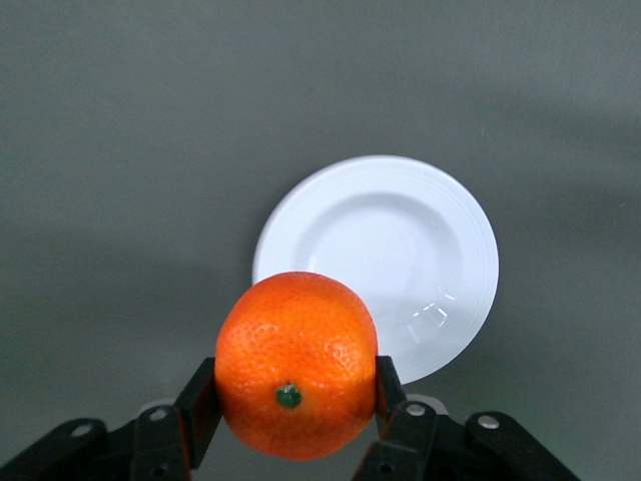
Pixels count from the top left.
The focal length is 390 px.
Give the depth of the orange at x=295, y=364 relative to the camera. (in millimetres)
The orange at x=295, y=364 sits about 136 millimetres away.
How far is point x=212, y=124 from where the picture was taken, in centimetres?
Close to 34.2 centimetres.
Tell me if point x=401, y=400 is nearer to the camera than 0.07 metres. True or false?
False
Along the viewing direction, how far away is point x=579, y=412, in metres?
Depth: 0.439 metres.
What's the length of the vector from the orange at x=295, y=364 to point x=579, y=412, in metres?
I get 0.452 metres.
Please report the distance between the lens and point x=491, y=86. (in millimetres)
Approximately 346 millimetres.
